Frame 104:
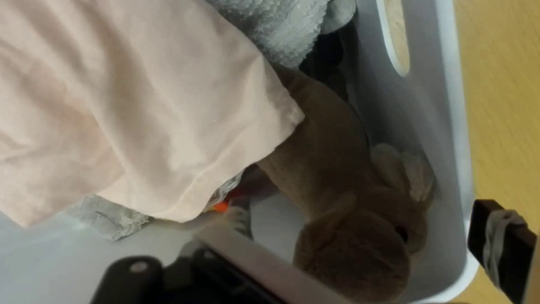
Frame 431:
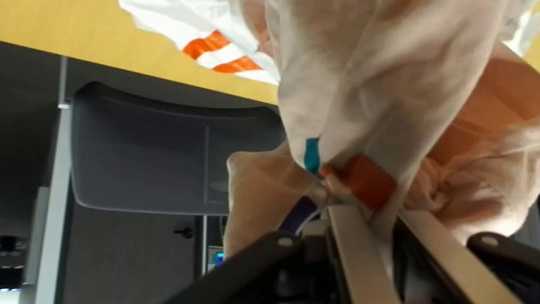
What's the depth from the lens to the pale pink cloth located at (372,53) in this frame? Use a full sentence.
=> Relative to the camera, the pale pink cloth located at (372,53) sits at a depth of 12.7 centimeters.
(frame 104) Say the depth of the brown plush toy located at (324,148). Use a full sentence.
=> From the lens, the brown plush toy located at (324,148) is about 20.0 centimeters away.
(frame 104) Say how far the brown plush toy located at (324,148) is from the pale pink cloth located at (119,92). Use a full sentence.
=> The real-world distance between the brown plush toy located at (324,148) and the pale pink cloth located at (119,92) is approximately 10.2 centimeters.
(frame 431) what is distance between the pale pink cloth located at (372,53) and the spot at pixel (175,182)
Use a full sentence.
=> The real-world distance between the pale pink cloth located at (372,53) and the spot at pixel (175,182) is approximately 93.8 centimeters.
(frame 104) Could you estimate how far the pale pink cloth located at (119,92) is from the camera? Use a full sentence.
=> The camera's distance to the pale pink cloth located at (119,92) comes out to 19.9 centimeters.
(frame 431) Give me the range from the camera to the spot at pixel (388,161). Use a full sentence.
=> The z-distance from the camera to the spot at pixel (388,161) is 13.2 centimeters.
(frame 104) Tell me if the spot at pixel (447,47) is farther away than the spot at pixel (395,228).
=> No
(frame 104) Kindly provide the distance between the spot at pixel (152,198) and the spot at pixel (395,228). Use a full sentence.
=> The distance from the spot at pixel (152,198) to the spot at pixel (395,228) is 14.2 centimeters.
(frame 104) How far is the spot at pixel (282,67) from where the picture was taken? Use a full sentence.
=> The range from the camera to the spot at pixel (282,67) is 22.2 centimeters.
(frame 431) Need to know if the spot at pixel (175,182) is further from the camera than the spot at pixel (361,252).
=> Yes
